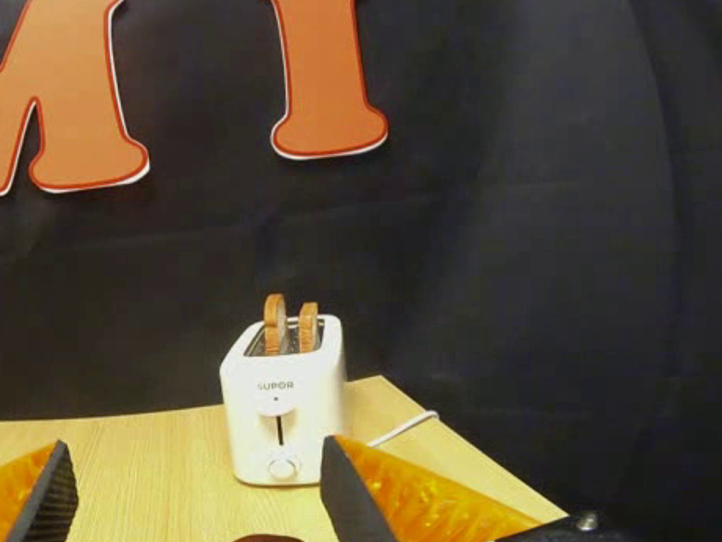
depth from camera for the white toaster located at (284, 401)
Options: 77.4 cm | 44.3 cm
44.3 cm
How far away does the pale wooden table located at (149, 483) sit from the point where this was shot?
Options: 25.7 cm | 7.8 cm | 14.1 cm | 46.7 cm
46.7 cm
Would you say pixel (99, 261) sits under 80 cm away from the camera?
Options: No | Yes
Yes
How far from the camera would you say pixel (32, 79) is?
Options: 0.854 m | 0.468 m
0.468 m
